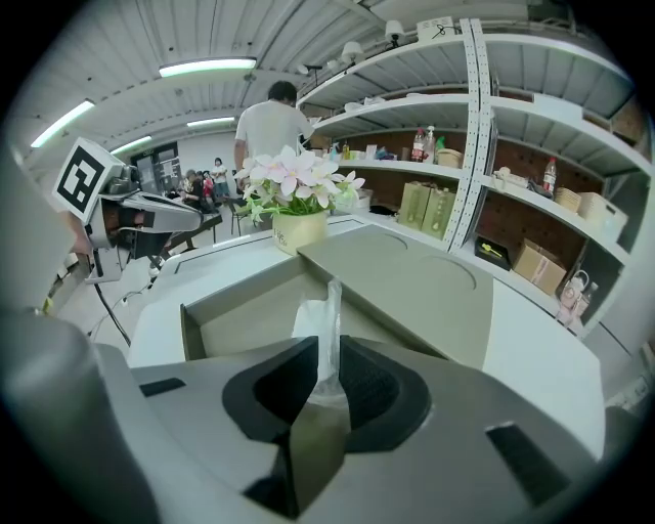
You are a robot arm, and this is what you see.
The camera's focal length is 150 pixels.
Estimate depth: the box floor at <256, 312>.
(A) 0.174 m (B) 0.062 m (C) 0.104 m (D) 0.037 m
(A)
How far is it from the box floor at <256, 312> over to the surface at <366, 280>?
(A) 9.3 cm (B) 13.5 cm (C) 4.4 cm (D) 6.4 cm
(B)
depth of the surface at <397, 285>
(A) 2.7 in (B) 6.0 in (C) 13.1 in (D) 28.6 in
(B)
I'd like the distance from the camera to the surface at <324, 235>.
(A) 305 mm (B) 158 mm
(A)
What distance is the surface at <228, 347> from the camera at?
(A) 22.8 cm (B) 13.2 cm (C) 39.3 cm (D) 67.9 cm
(B)
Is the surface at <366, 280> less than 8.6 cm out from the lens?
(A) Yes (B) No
(B)
